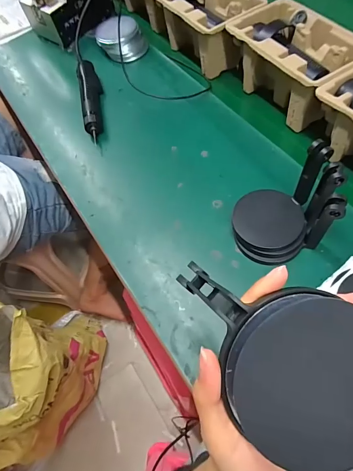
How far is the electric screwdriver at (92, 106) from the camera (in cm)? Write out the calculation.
Opposite edges: (85, 60), (96, 143)
True size across the line of sight: about 17.4 cm
Apparent size = sqrt((96 - 85)^2 + (143 - 60)^2) = 84 px
Focal length: about 310 px
Distance = focal length * true size / apparent size = 310 * 17.4 / 84 = 64.2 cm
